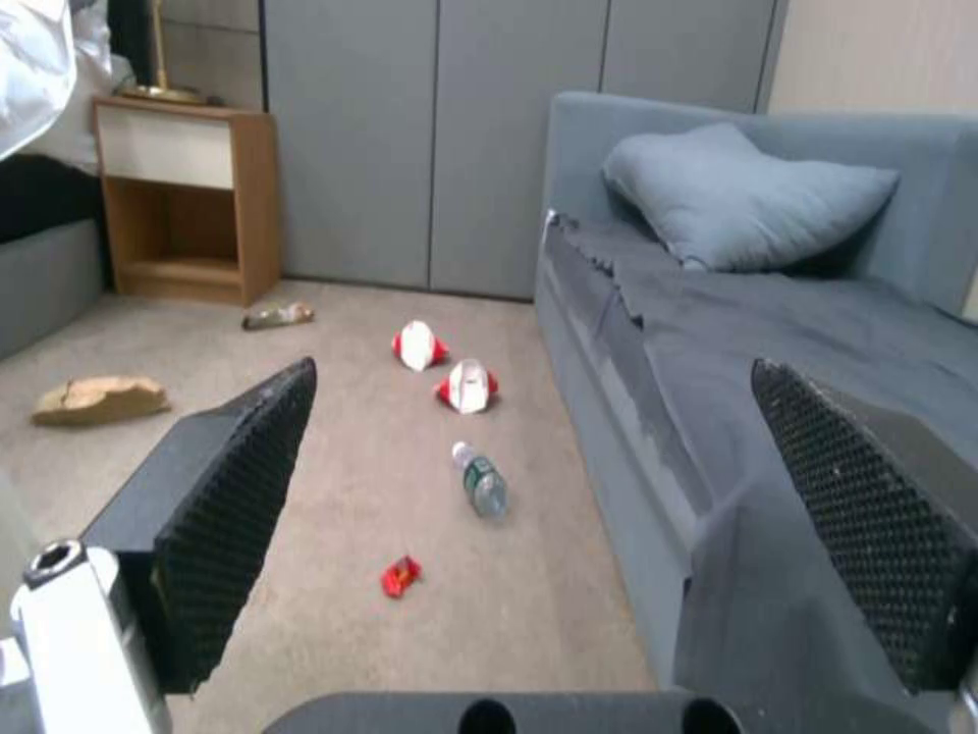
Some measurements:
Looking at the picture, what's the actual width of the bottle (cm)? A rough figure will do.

roughly 6 cm

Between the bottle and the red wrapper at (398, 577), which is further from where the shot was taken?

the bottle

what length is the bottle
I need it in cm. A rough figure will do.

roughly 14 cm

